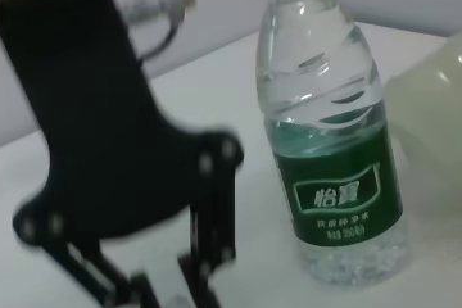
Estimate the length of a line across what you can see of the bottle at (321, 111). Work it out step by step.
Physical span ≈ 5.7 cm
Edge pixels: (264, 121), (383, 101)
Apparent span = sqrt((383 - 264)^2 + (121 - 101)^2) = 121 px
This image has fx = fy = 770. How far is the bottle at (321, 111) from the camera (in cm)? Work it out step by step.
Depth = focal length * physical span / apparent span = 770 * 5.7 / 121 = 36.3 cm
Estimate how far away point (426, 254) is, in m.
0.42
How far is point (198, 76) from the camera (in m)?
0.82
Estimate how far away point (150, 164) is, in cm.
29.2
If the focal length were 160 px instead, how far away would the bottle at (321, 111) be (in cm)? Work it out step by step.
Depth = focal length * physical span / apparent span = 160 * 5.7 / 121 = 7.5 cm
